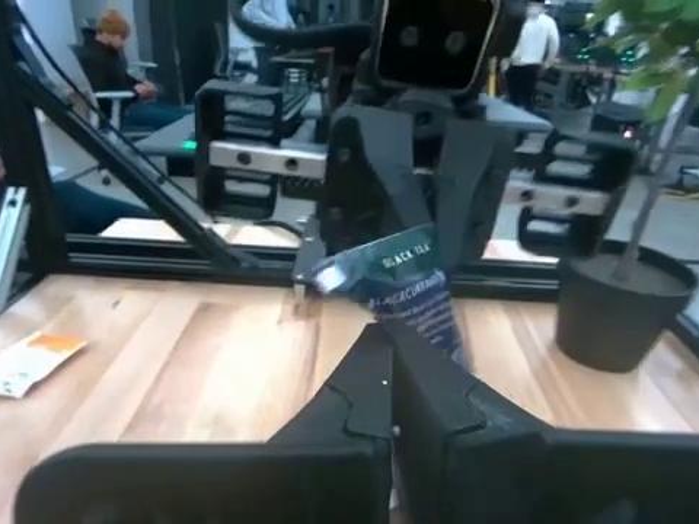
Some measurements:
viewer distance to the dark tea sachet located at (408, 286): 4.9 inches
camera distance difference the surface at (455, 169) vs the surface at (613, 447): 5.5 inches
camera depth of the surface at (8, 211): 20.0 inches
